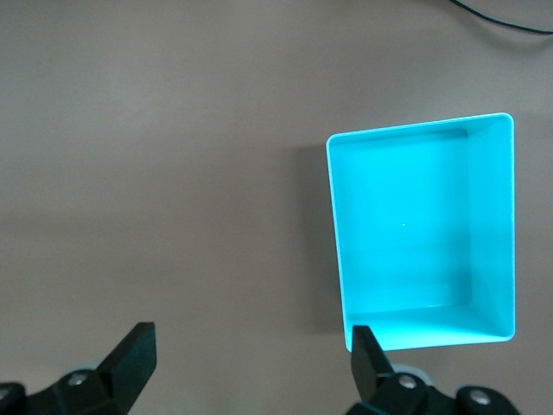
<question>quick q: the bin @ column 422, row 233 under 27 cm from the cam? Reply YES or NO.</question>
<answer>NO.</answer>
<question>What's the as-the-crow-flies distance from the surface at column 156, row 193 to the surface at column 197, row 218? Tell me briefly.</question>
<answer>Best guess: 8.2 cm.</answer>
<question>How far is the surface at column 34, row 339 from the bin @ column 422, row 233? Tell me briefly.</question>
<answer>My estimate is 74.3 cm.</answer>
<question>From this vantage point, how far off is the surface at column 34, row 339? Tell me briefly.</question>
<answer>Estimated at 63.4 cm.</answer>
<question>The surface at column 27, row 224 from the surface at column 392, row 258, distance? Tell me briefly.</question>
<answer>roughly 65.0 cm</answer>
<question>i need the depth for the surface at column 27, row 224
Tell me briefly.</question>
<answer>59.5 cm or so.</answer>
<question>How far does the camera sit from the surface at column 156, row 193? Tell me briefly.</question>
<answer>57.3 cm or so.</answer>
